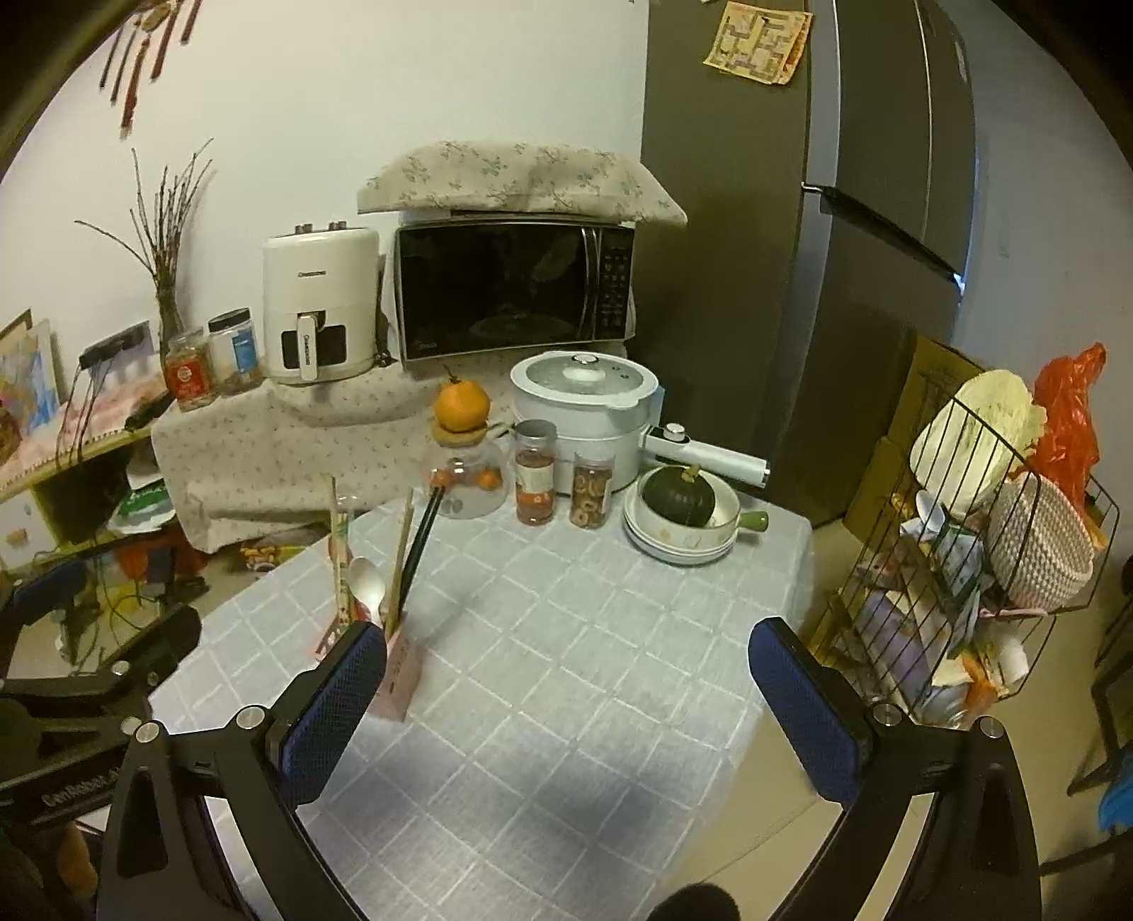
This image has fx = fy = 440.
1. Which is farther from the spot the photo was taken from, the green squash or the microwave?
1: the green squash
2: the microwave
2
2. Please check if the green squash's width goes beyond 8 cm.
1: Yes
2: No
1
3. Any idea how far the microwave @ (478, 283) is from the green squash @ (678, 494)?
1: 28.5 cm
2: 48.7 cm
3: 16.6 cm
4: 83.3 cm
2
